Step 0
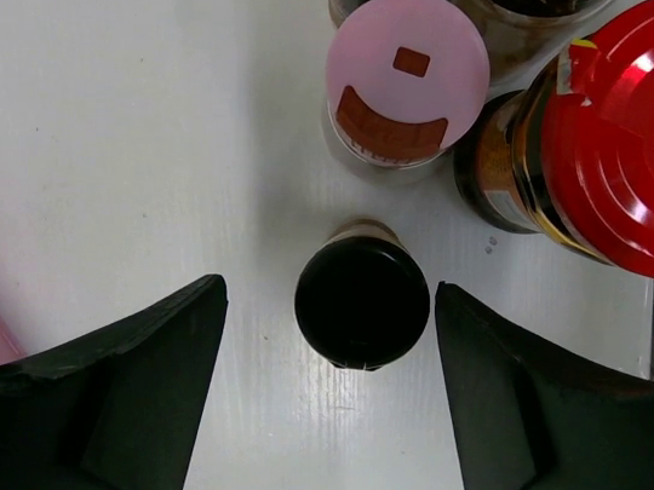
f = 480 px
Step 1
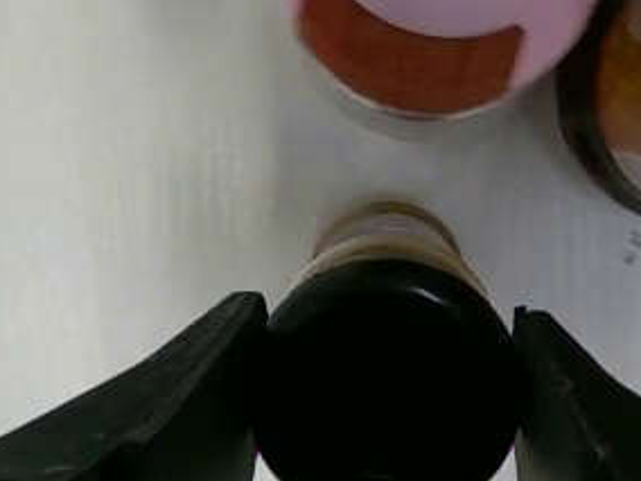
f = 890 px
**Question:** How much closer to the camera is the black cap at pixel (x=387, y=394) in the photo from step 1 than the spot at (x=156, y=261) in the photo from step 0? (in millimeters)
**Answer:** 120 mm

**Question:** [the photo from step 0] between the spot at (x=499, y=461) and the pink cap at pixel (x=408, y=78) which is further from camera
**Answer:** The pink cap at pixel (x=408, y=78)

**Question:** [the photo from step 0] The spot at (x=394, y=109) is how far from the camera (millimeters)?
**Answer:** ~132 mm

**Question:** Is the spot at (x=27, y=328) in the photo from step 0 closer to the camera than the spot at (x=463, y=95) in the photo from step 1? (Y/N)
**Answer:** N

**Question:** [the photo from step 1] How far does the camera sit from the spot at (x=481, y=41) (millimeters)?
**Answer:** ~120 mm

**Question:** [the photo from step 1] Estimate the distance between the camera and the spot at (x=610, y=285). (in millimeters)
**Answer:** ~226 mm

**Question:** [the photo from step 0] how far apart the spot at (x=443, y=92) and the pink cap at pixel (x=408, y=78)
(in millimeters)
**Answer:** ~11 mm

